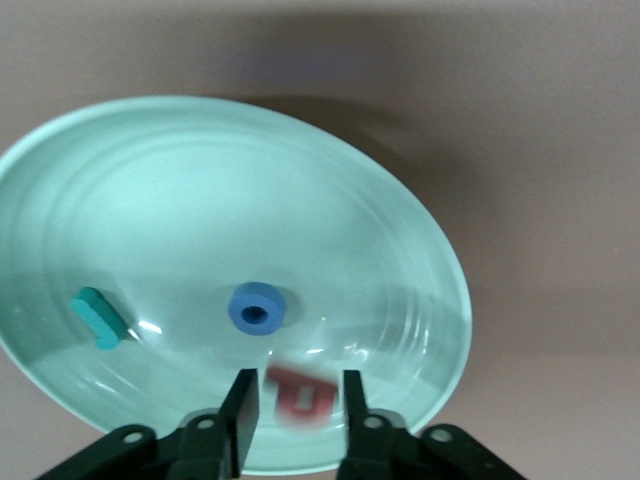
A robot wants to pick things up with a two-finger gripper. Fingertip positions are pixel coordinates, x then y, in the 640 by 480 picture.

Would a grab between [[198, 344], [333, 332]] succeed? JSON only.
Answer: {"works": false, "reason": "slips"}

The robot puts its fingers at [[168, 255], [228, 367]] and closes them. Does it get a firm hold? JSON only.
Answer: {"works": false, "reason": "misses"}

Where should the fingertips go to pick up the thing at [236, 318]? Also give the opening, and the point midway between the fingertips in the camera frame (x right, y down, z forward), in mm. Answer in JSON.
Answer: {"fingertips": [[206, 293], [308, 319]], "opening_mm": 47, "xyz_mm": [-29, 28, 176]}

